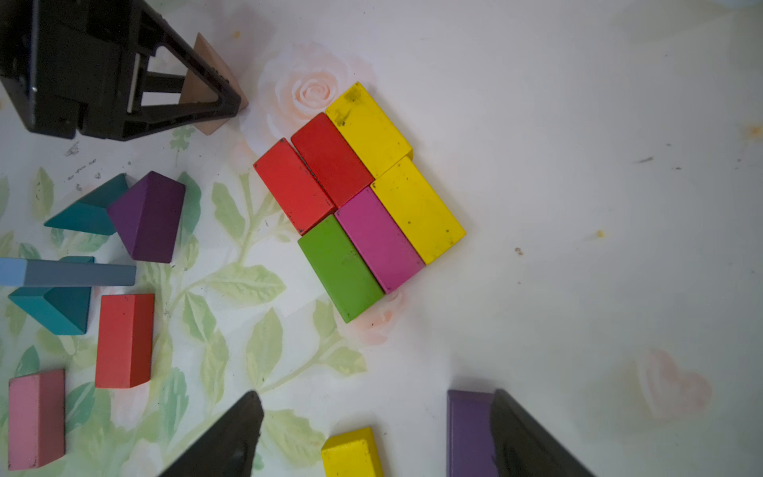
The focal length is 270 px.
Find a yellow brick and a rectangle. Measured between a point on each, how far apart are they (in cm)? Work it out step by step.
Yellow brick: at (351, 452), depth ≈ 15.7 cm
Rectangle: at (358, 198), depth ≈ 17.2 cm
Offset across the image ≈ 14.2 cm
Depth offset = 17.2 − 15.7 = 1.5 cm
Distance = √(offset across the image² + depth offset²) = √(14.2² + 1.5²) = 14.3 cm
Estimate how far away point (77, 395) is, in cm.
20.5
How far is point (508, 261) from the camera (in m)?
0.169
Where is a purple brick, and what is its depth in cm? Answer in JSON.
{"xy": [468, 433], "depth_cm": 14.9}
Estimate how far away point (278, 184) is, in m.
0.182
